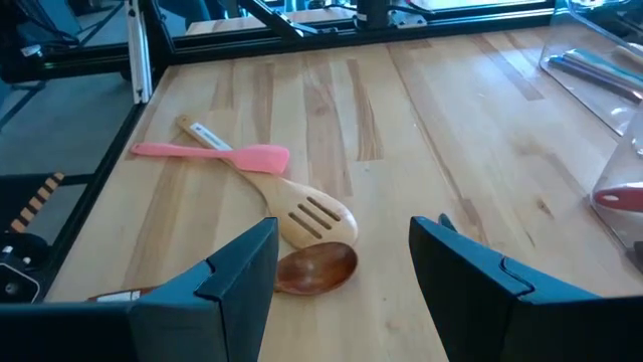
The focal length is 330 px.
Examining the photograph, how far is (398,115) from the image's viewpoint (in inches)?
16.16

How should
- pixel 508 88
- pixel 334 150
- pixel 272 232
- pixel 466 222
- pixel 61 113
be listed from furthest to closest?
pixel 61 113 → pixel 508 88 → pixel 334 150 → pixel 466 222 → pixel 272 232

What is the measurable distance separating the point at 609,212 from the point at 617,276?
0.210 ft

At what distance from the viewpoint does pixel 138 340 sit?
0.112 feet

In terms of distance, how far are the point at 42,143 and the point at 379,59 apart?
2123mm

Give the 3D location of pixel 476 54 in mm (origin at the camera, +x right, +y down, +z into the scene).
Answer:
(242, -192, 502)

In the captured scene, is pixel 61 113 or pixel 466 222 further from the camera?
pixel 61 113

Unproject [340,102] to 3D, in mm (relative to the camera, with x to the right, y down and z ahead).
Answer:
(27, -103, 440)

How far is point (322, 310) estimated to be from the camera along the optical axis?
249 mm

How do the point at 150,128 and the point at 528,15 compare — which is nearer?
the point at 150,128

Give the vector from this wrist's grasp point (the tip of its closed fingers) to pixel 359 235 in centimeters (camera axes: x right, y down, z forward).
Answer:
(2.4, 3.3, 18.4)

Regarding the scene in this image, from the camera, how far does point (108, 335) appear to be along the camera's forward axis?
0.110 feet

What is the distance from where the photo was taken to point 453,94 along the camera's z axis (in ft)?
1.42

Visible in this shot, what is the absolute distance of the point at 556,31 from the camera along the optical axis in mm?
510

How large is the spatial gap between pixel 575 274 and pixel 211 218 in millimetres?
315

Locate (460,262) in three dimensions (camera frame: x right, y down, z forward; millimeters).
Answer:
(33, 20, 76)

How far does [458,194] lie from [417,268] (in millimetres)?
240

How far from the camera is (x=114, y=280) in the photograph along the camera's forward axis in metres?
0.28

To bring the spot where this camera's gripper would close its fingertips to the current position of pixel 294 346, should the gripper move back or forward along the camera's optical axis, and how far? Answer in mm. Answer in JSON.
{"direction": "forward", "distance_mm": 124}

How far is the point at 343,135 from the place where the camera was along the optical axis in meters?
0.39

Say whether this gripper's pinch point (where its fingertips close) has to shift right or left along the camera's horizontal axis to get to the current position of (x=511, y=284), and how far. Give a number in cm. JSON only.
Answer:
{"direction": "right", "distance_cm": 2.7}

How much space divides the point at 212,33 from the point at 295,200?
418mm

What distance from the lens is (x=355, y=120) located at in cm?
41.1

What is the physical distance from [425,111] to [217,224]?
28.3 cm

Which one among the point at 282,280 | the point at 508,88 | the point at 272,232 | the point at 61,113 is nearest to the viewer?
the point at 272,232

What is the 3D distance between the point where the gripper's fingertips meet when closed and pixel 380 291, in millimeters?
167

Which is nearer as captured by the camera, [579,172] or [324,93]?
[579,172]
